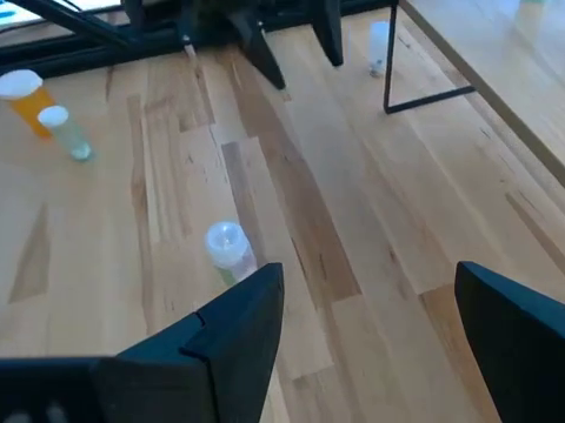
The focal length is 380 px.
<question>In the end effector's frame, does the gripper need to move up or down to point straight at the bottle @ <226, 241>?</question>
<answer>Move the gripper down.</answer>
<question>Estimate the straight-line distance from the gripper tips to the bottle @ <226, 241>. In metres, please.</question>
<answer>Around 0.219 m to the bottle @ <226, 241>.</answer>
